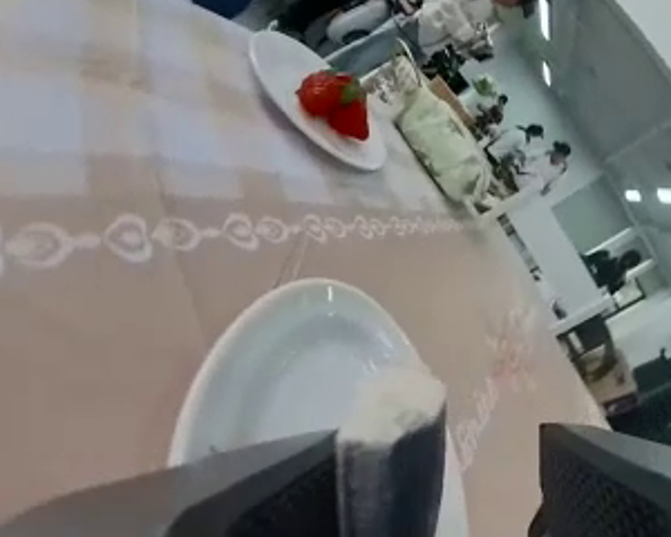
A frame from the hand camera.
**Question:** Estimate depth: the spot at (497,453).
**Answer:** I'd estimate 191 mm.

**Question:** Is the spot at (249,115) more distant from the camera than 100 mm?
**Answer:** yes

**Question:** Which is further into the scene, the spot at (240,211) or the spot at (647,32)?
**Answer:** The spot at (647,32), by depth.

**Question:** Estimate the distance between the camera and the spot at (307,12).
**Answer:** The camera is 2093 mm from the spot at (307,12).

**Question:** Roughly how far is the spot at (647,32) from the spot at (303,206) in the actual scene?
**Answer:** Somewhere around 3403 mm.

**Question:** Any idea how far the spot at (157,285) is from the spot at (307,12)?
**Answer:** I get 2647 mm.

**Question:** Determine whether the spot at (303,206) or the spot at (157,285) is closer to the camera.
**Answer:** the spot at (157,285)

